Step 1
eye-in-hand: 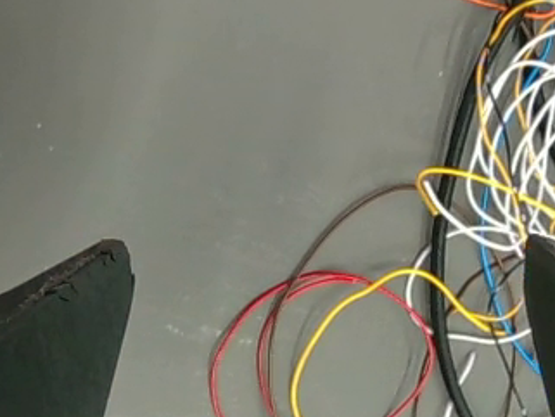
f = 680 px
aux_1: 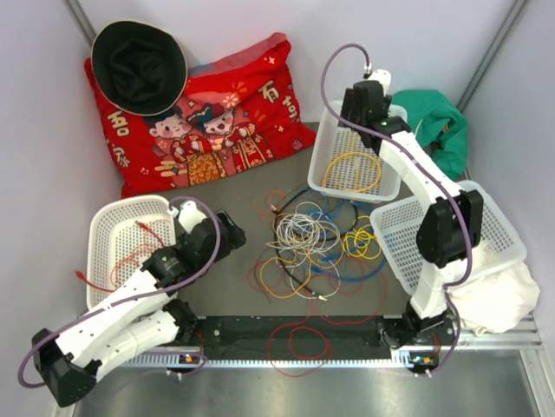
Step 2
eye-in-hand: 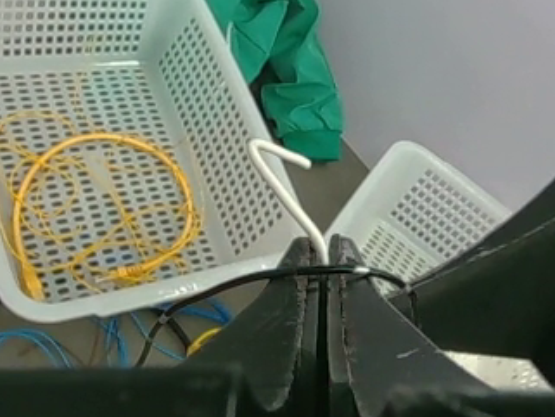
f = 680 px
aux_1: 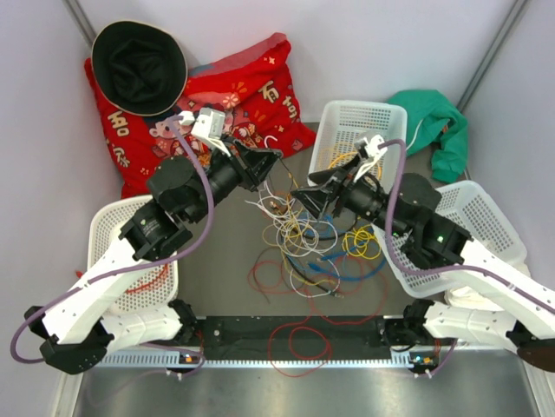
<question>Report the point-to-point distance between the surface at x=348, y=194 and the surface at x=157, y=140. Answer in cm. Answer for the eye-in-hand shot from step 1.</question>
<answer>around 8.6 cm</answer>
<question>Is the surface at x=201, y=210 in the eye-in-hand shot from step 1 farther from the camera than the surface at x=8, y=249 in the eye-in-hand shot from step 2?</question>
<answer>nope</answer>
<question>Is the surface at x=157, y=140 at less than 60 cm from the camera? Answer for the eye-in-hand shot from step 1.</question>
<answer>yep</answer>
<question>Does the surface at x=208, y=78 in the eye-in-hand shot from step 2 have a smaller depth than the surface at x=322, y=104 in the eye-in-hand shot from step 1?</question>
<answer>nope</answer>
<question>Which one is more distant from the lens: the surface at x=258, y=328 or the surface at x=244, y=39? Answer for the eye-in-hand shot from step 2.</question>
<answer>the surface at x=244, y=39</answer>
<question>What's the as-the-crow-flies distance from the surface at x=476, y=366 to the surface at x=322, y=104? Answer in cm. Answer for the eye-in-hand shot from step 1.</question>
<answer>around 15.5 cm</answer>
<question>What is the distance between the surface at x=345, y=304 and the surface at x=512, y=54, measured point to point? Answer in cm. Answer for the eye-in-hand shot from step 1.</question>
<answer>around 14.5 cm</answer>
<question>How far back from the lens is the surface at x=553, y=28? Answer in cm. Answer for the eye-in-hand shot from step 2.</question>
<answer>around 72.1 cm</answer>
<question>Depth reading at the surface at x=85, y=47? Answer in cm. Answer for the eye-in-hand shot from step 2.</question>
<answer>around 72.9 cm</answer>
